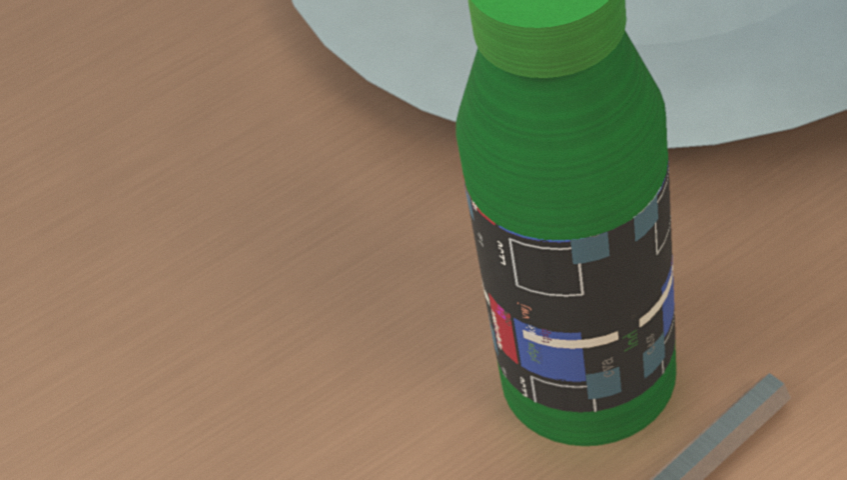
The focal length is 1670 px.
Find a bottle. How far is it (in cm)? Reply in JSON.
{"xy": [570, 216], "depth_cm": 33.7}
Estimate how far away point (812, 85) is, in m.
0.45
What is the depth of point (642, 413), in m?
0.40
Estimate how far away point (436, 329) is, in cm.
43.1
